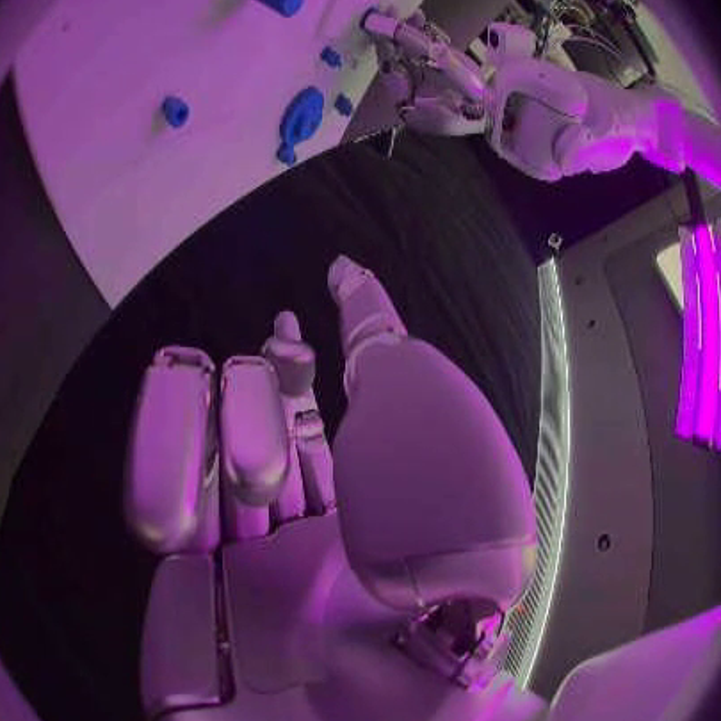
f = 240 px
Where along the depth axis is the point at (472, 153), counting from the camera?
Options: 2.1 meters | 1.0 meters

2.1 meters

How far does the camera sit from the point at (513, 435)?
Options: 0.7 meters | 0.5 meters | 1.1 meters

1.1 meters

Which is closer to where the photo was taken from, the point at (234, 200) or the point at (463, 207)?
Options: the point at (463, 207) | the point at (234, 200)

the point at (234, 200)

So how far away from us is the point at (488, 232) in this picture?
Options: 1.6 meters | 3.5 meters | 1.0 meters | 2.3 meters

1.6 meters

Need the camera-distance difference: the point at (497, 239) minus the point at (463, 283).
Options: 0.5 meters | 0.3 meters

0.5 meters

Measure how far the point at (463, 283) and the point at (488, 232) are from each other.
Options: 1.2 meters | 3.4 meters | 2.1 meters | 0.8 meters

0.8 meters

